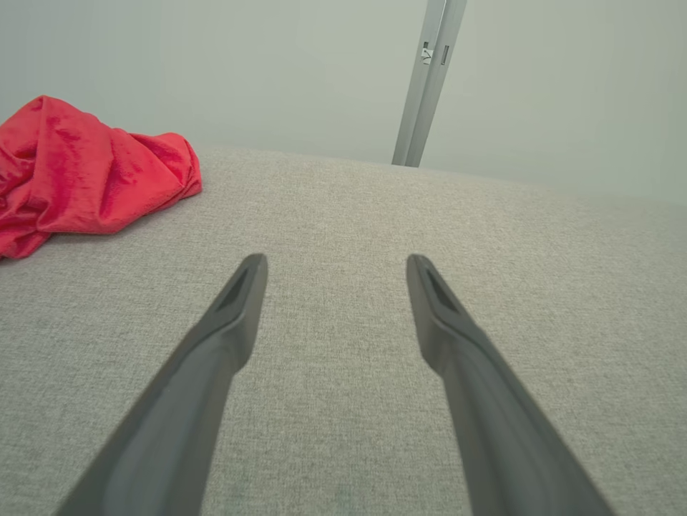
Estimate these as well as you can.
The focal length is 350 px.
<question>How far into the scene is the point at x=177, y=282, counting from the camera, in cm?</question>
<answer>Approximately 22.0 centimetres.</answer>
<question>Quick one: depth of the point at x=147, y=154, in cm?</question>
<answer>Approximately 27.8 centimetres.</answer>
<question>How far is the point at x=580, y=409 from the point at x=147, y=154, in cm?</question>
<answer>Approximately 34.8 centimetres.</answer>
